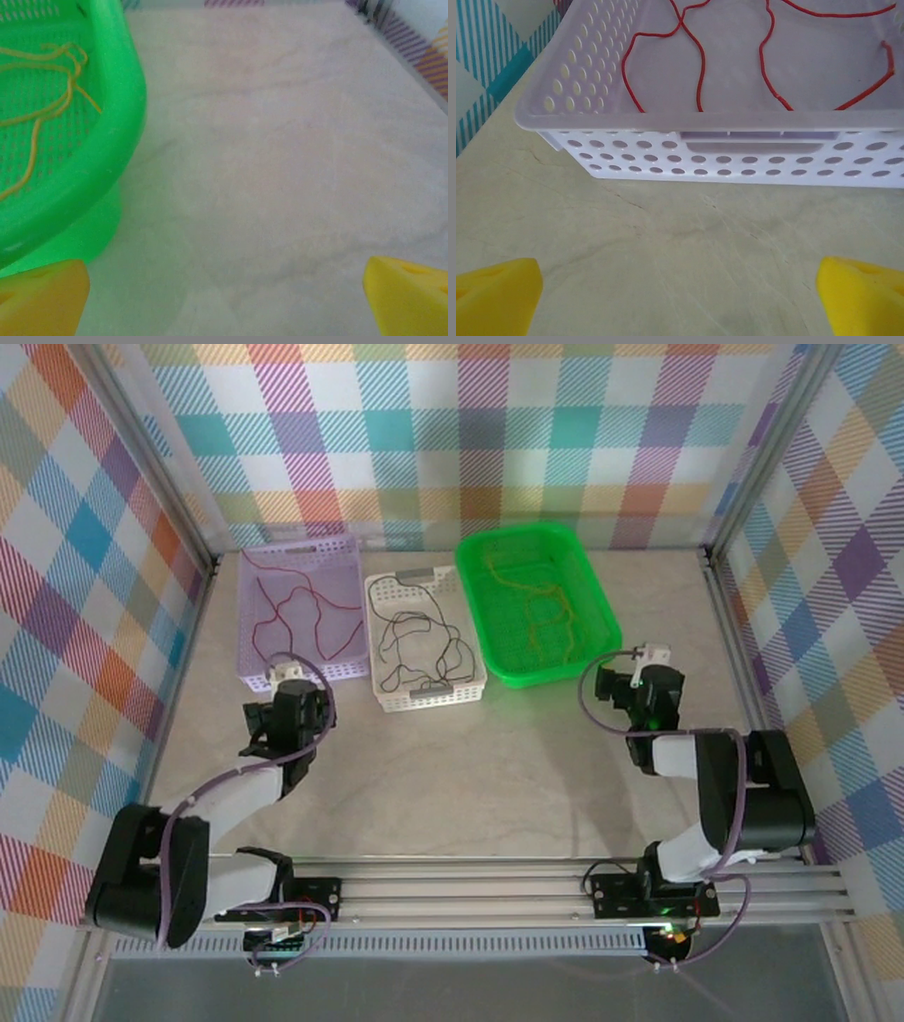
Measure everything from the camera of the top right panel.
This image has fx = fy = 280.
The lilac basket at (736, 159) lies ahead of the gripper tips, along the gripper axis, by 7.4 centimeters.
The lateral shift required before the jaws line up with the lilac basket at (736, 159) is 3.4 centimeters to the right.
